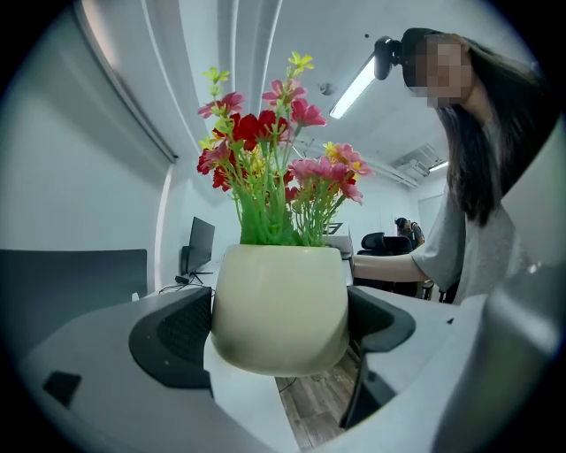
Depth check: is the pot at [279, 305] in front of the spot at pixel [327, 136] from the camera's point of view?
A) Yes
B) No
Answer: A
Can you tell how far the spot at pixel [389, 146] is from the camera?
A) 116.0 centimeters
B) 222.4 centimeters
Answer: B
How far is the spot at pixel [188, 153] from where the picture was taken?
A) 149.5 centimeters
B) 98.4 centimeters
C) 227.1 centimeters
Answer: B
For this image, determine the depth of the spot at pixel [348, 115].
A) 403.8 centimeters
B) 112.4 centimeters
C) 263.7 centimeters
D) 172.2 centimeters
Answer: D
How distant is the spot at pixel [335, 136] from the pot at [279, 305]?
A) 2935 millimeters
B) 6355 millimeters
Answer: A
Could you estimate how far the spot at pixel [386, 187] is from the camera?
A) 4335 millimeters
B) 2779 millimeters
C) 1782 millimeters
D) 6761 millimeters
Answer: B
